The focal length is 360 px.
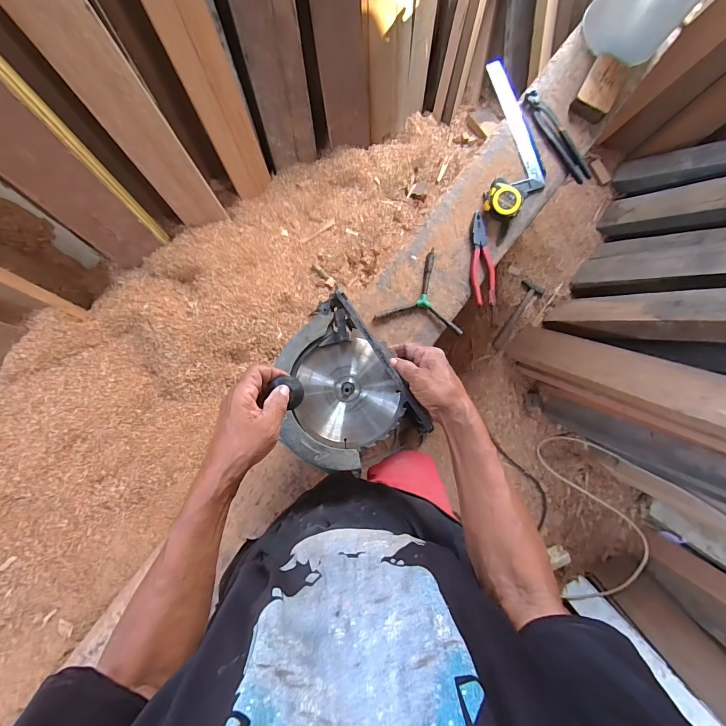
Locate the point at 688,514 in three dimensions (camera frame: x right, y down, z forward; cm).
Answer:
(111.5, 51.7, 122.7)

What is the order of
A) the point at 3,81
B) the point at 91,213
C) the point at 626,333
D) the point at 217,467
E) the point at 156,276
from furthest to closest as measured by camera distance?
the point at 626,333 → the point at 156,276 → the point at 91,213 → the point at 3,81 → the point at 217,467

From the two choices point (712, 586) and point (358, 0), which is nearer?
point (358, 0)

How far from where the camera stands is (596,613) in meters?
1.261

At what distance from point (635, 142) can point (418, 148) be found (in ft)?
2.620

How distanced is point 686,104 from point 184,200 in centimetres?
151.2

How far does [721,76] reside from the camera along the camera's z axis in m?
1.027

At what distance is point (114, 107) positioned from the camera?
26.01 inches

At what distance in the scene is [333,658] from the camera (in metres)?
0.260

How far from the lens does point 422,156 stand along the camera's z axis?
109.8 centimetres

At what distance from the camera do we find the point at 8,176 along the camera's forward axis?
0.643 meters

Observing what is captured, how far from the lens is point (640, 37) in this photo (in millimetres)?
696

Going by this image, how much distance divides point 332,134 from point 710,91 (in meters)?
1.130

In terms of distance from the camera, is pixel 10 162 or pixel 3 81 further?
pixel 10 162

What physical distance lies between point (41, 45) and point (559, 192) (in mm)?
1438

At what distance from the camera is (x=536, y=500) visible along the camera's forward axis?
131.1 cm

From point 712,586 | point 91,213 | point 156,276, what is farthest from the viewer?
point 712,586

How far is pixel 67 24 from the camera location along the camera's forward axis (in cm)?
54.3

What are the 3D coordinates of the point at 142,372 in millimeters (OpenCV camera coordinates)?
(-507, 23, 824)

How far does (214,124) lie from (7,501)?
0.870 m

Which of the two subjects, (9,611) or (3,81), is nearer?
(3,81)

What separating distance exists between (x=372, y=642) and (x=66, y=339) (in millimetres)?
883

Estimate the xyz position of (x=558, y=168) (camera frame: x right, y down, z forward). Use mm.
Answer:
(403, -401, 739)
